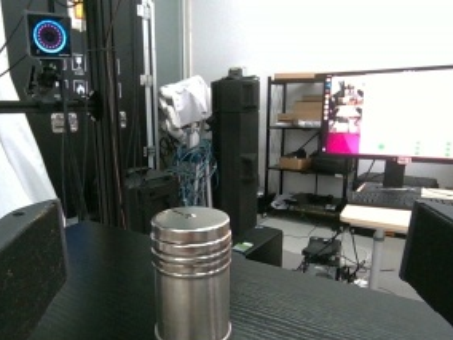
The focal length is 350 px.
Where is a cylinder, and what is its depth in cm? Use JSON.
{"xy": [190, 291], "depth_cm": 16.6}
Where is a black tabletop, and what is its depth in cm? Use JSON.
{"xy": [326, 328], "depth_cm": 21.7}
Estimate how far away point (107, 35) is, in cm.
129.5
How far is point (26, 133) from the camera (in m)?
1.778
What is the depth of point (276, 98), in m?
3.213
